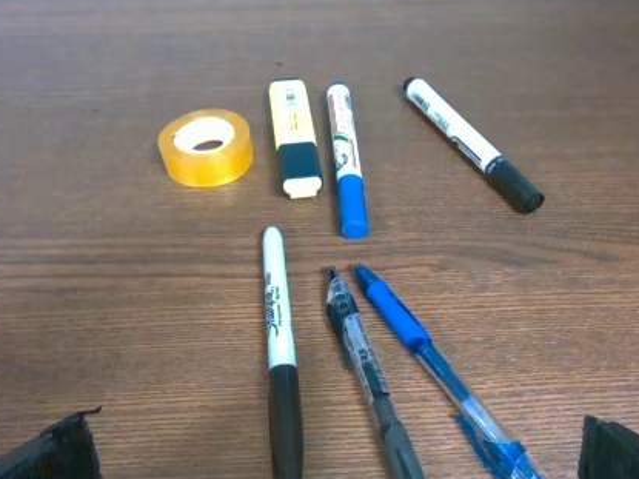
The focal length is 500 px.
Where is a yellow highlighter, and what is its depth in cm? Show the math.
Location: (294, 137)
Edge pixels: (276, 141), (314, 135)
Size in pixels = sqrt((314 - 276)^2 + (141 - 135)^2) = 38 px
True size: about 2.4 cm
Distance = focal length * true size / size in pixels = 500 * 2.4 / 38 = 31.6 cm
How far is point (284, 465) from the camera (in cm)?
19.6
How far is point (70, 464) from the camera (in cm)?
8.5
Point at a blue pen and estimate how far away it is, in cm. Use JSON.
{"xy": [504, 455], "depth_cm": 19.7}
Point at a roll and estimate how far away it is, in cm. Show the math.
Location: (205, 140)
Edge pixels: (159, 147), (251, 147)
Size in pixels = 251 - 159 = 92 px
True size: about 5.5 cm
Distance = focal length * true size / size in pixels = 500 * 5.5 / 92 = 29.9 cm
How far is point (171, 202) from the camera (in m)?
0.296
